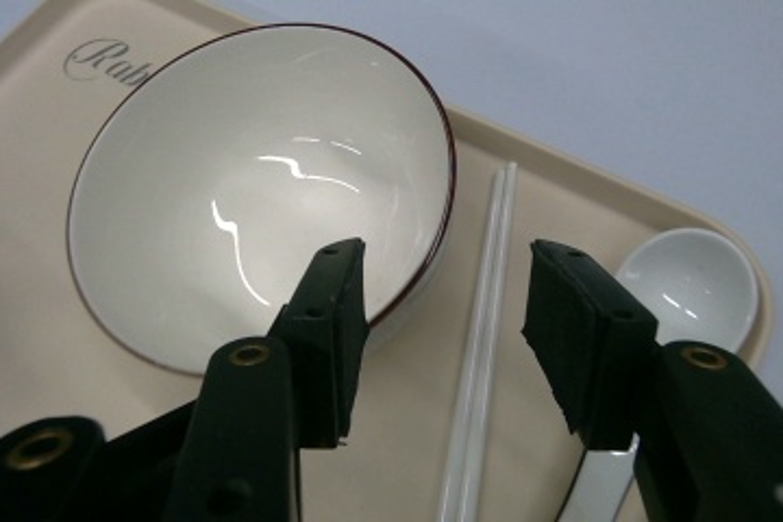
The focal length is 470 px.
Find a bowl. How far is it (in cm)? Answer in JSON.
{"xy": [272, 153], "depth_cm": 18.3}
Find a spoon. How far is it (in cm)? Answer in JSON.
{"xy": [686, 275], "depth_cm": 15.6}
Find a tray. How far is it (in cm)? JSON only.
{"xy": [35, 366], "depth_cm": 19.5}
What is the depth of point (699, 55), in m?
0.209
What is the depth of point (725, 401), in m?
0.061
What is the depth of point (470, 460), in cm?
16.1
